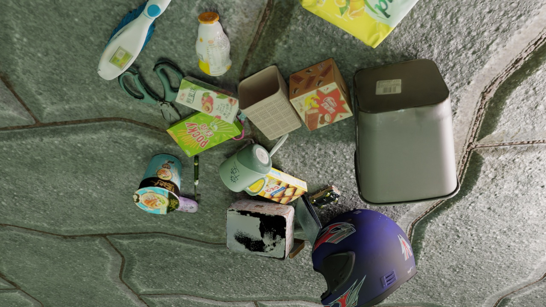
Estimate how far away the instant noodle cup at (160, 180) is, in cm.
95.8
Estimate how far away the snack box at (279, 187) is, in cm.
101.4
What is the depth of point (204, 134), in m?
0.86
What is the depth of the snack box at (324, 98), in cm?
76.4
